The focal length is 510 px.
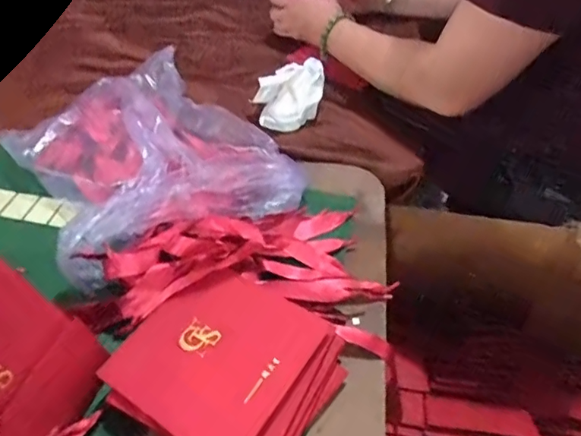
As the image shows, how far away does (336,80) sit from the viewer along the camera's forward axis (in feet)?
2.544

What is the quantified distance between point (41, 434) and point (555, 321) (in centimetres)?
67.9

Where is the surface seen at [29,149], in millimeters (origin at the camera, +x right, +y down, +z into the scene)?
(-304, -80, 593)

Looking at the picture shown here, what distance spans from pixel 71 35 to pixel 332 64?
530mm

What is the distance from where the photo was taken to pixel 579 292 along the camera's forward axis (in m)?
0.724

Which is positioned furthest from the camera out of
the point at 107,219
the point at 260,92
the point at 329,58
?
the point at 329,58

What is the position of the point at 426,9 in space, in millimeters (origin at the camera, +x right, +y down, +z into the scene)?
(242, -371, 913)

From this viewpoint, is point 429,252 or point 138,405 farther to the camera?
point 429,252

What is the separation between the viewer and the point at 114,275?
1.601 ft

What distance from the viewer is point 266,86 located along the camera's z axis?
2.286ft

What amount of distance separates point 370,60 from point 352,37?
5.8 centimetres

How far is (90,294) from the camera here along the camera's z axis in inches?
19.07

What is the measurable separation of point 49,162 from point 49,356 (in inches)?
11.28

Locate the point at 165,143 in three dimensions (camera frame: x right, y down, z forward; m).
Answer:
(-0.131, -0.078, 0.535)

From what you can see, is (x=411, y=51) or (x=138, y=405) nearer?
(x=138, y=405)

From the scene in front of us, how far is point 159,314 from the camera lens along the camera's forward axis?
0.445m

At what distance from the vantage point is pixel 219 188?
50.6cm

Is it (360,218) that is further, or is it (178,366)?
(360,218)

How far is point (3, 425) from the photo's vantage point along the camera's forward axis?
0.361 meters

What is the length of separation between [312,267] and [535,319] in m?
0.419

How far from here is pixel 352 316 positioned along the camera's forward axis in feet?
1.629

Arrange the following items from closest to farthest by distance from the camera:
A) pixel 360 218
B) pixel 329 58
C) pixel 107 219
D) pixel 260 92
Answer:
pixel 107 219, pixel 360 218, pixel 260 92, pixel 329 58

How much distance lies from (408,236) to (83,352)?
1.521 ft
